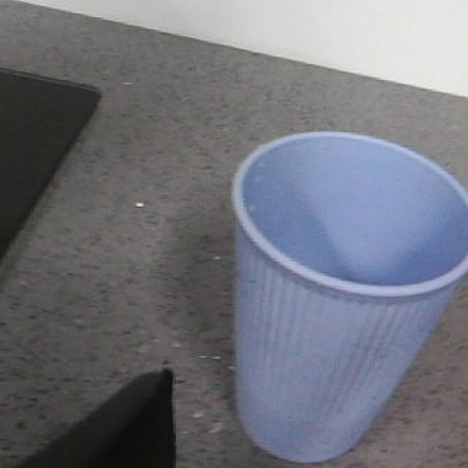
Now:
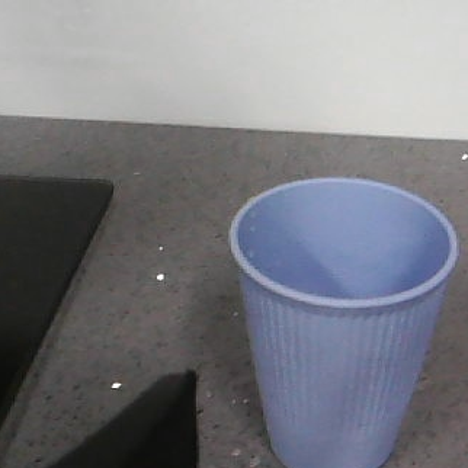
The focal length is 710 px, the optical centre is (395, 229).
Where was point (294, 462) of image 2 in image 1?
[260, 436]
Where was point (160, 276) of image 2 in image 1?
[139, 204]
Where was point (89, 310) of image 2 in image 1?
[58, 231]
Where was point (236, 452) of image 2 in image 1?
[198, 414]
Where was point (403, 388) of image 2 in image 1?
[389, 382]
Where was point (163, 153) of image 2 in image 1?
[158, 64]
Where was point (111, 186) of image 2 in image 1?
[97, 94]
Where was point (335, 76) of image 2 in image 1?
[353, 9]
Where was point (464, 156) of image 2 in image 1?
out of view
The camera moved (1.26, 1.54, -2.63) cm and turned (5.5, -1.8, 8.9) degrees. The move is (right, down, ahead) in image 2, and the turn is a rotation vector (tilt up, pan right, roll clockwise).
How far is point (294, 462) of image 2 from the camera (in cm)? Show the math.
Match in image 1: (260, 436)
Lens distortion: small
With the camera's turn undone = (260, 436) rotated by (-5.5, 1.8, -8.9) degrees = (319, 528)
Shift in y = 528 - 462 = 66 px
Pixels from centre = 528 - 229 = 299 px
Depth = (focal length * move down - pixels from centre * move ahead) / shift = (710 * 1.54 - 299 * (-2.63)) / 66 = (1093.4 - (-786.37)) / 66 = 1879.77 / 66 = 28.5 cm
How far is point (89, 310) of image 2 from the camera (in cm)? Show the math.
Match in image 1: (58, 231)
Lens distortion: small
With the camera's turn undone = (58, 231) rotated by (-5.5, 1.8, -8.9) degrees = (92, 349)
Shift in y = 349 - 310 = 39 px
Pixels from centre = 349 - 229 = 120 px
Depth = (focal length * move down - pixels from centre * move ahead) / shift = (710 * 1.54 - 120 * (-2.63)) / 39 = (1093.4 - (-315.6)) / 39 = 1409 / 39 = 36.1 cm
